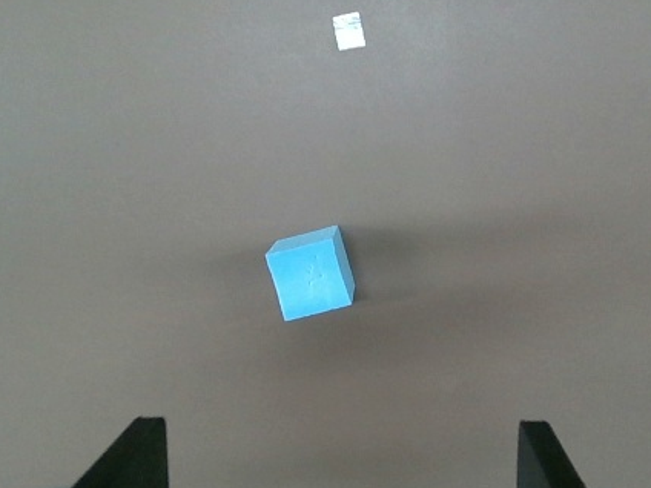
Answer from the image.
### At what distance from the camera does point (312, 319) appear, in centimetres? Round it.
59 cm.

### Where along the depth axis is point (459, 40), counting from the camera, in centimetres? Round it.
51 cm.

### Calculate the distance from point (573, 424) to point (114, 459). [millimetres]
561 mm.

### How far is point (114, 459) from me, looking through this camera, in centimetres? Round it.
13 cm.

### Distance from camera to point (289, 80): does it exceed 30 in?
No.

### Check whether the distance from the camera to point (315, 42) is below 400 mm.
No.

